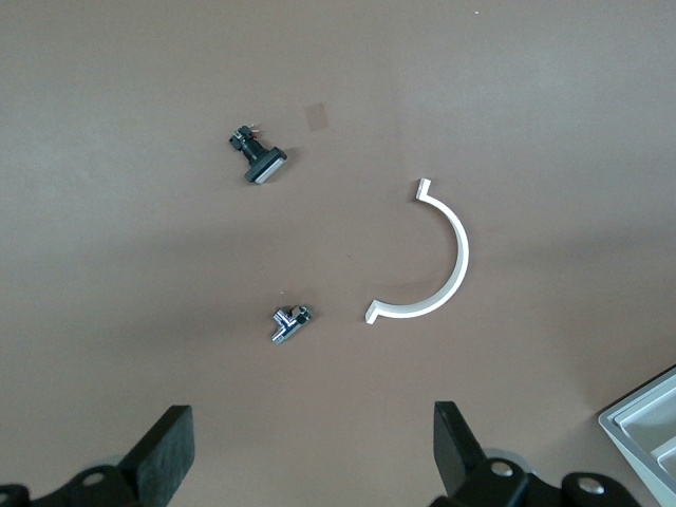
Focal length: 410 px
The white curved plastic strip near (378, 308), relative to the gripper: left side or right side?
Right
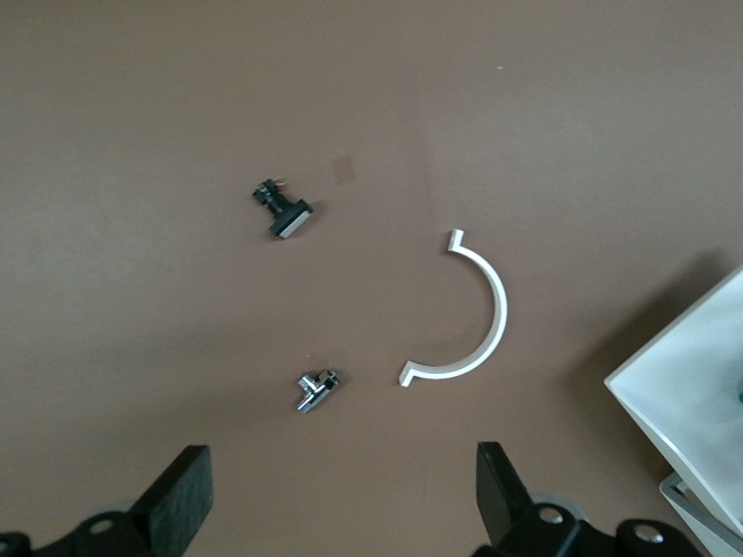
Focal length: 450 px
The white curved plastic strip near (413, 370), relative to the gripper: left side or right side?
Right
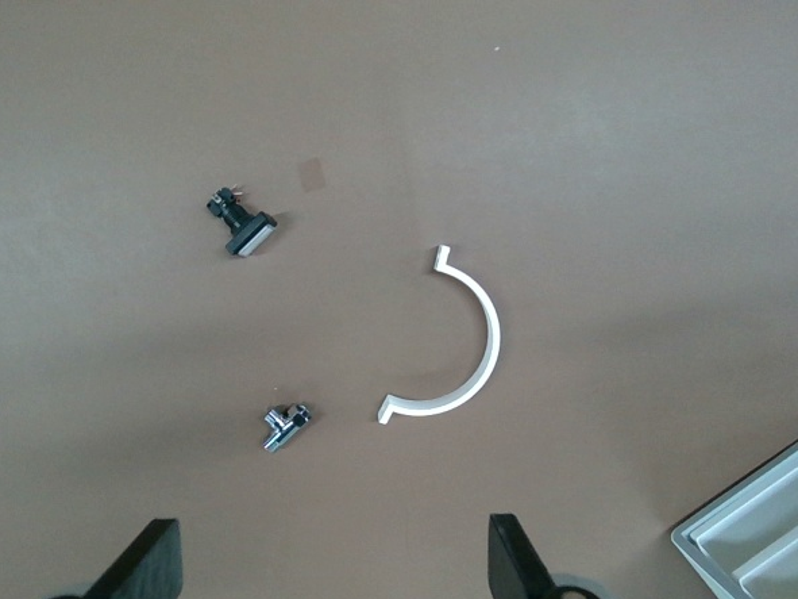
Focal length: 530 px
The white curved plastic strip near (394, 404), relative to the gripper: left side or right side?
Right
